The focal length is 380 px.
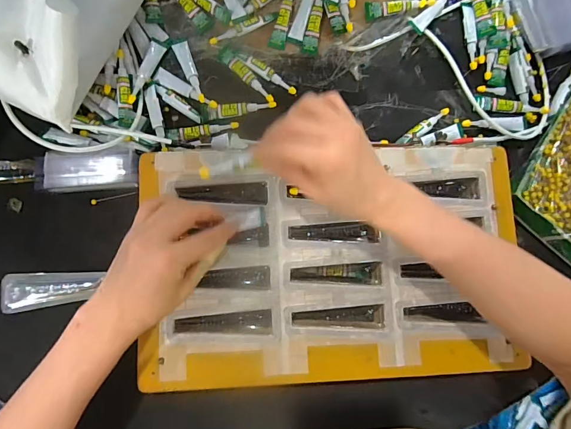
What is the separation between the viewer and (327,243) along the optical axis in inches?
15.22

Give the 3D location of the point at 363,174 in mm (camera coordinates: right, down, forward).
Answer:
(62, -32, 307)

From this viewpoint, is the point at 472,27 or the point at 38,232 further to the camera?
the point at 472,27

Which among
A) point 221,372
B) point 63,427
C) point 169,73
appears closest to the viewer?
point 63,427

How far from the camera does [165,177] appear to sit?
14.62 inches

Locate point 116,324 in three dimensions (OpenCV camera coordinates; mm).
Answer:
(-129, 83, 288)

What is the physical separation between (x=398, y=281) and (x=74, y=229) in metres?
0.34

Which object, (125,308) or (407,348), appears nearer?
(125,308)

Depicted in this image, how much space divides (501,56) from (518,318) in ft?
1.03

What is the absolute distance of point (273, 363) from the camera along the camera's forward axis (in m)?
0.37

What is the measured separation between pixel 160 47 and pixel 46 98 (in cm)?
13.9

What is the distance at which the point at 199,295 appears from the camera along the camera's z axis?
0.37 metres

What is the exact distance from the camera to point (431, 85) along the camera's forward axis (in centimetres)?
45.5

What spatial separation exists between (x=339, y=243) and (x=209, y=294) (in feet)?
0.45

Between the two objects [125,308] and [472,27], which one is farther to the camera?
[472,27]

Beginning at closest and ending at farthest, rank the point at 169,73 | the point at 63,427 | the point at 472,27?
the point at 63,427, the point at 169,73, the point at 472,27

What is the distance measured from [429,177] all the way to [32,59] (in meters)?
0.40

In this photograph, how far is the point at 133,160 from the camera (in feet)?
1.25

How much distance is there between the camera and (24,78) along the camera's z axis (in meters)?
0.32

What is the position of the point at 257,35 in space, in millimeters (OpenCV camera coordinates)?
(-33, -211, 429)

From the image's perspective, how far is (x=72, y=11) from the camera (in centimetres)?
28.6

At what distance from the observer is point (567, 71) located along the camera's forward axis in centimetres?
47.9

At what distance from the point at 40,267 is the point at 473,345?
45.2 cm
